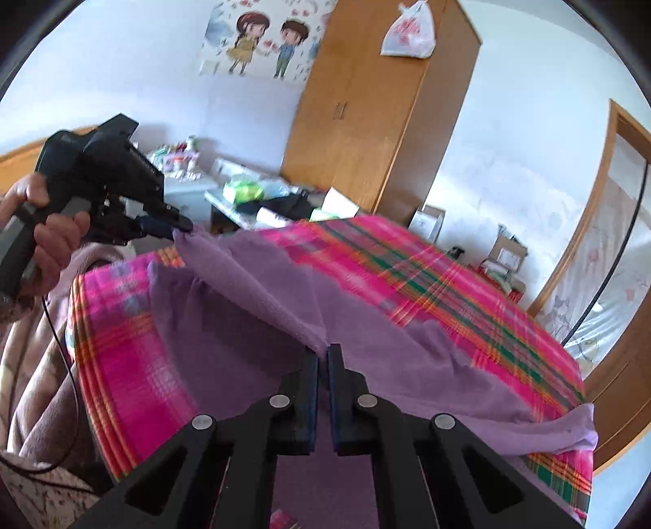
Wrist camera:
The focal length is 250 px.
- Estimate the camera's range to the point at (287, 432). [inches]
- roughly 2.6 in
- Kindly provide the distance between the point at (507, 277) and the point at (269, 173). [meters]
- roughly 1.616 m
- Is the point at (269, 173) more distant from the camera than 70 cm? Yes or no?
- yes
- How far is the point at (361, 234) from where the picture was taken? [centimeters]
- roughly 53.3 cm
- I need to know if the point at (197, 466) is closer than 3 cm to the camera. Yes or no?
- no
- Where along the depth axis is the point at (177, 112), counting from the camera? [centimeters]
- roughly 91.4 cm
